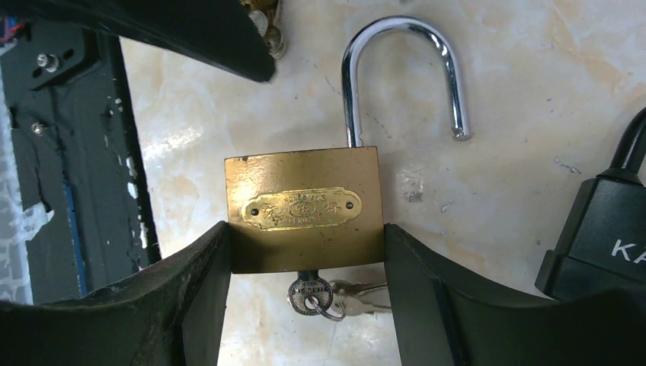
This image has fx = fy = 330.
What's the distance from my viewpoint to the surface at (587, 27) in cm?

13.6

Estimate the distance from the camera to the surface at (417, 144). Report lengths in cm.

15.9

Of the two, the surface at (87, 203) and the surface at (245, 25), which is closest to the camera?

surface at (245, 25)

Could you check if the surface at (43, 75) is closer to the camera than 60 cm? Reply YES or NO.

YES

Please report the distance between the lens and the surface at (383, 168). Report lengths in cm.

16.4

